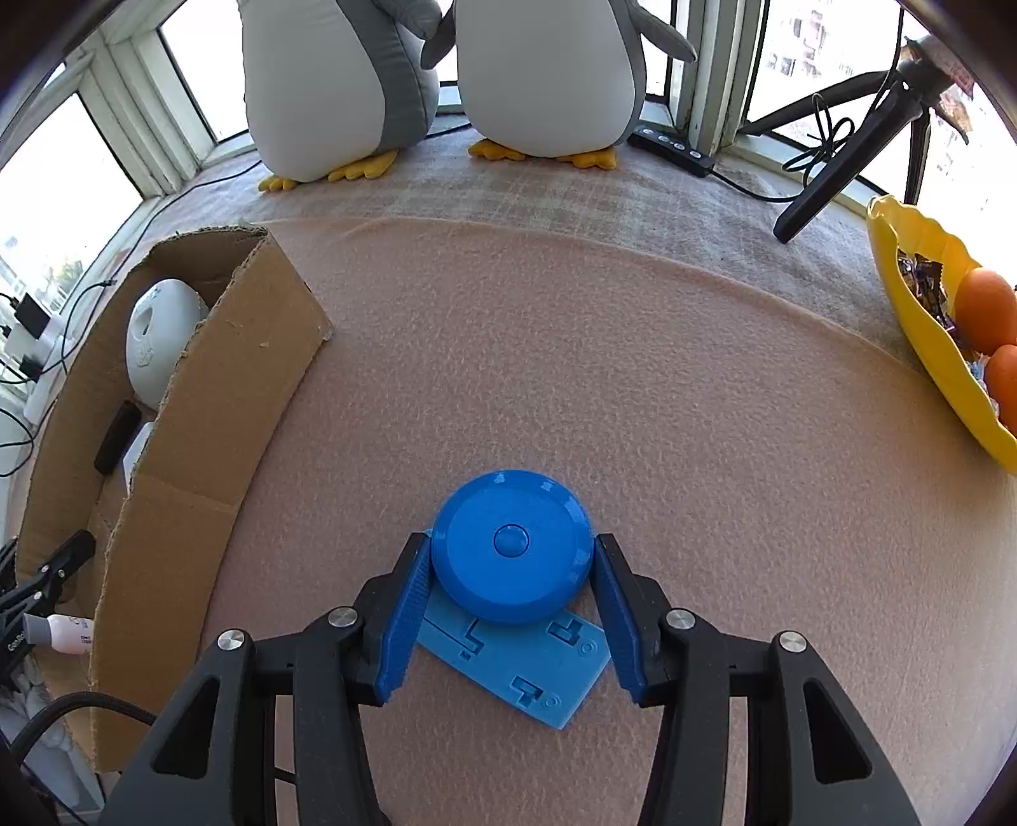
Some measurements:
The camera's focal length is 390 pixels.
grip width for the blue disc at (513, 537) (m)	0.048
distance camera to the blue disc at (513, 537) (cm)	11.4
